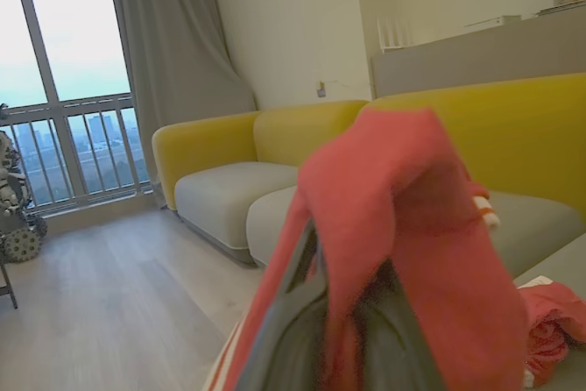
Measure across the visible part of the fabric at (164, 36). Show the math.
Real size ≈ 77.6 cm
Opposite edges: (124, 45), (222, 25)
Apparent size = √((222 − 124)² + (45 − 25)²) = 100 px
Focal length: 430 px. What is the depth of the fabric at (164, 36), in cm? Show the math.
Depth = focal length × real size / apparent size = 430 × 77.6 / 100 = 333.7 cm
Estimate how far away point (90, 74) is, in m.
3.381
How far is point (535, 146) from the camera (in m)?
1.279
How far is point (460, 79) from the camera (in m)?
1.807
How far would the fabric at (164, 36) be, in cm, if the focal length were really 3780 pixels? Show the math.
Depth = focal length × real size / apparent size = 3780 × 77.6 / 100 = 2933.3 cm
